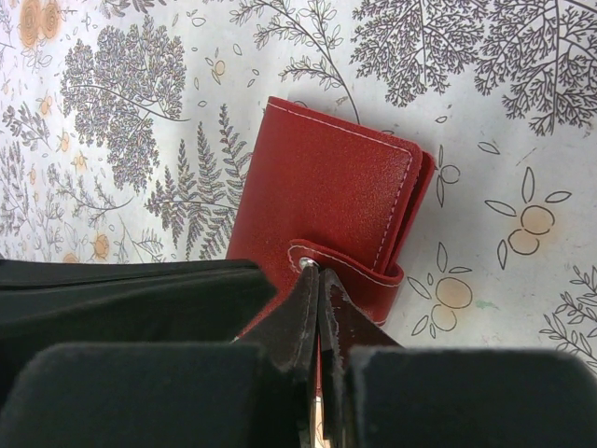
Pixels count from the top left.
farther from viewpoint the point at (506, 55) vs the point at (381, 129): the point at (381, 129)
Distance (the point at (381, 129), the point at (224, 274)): 8.0 cm
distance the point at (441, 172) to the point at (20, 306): 12.9 cm
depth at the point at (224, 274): 12.5 cm
